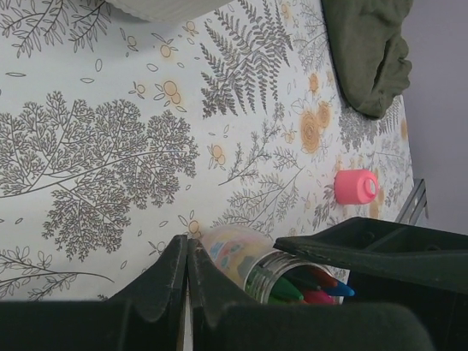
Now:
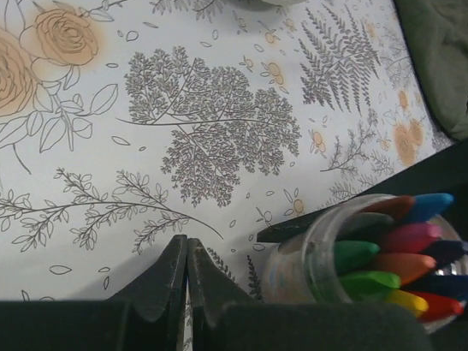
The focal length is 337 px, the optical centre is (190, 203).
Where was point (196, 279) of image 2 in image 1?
on the gripper
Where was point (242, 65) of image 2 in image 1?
[132, 93]
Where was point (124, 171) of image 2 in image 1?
[0, 250]
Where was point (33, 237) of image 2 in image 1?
out of view
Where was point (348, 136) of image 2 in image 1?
[251, 139]
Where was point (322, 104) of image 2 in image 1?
[224, 113]
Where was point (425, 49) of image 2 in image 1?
[340, 26]
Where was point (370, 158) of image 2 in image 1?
[272, 156]
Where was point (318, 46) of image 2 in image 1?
[223, 46]
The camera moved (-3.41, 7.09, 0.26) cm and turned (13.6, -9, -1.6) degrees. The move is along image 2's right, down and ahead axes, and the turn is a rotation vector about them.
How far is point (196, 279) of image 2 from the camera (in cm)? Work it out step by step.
Same point in image 1: it moves with the camera, so can't triangulate
Estimated depth ≈ 9.5 cm
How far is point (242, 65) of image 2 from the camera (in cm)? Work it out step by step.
Same point in image 1: (132, 93)
Lens distortion: small
Corrected for the turn = (132, 93) rotated by (-13.6, 9, 1.6) degrees = (189, 177)
Shift in y = 177 − 65 = 112 px
Pixels from centre = 177 − 203 = -26 px
Depth = (focal length × move down − pixels from centre × move ahead) ÷ shift = (337 × 7.09 − (-26) × 0.26) ÷ 112 = (2389.33 − (-6.76)) ÷ 112 = 2396.09 ÷ 112 = 21.4 cm
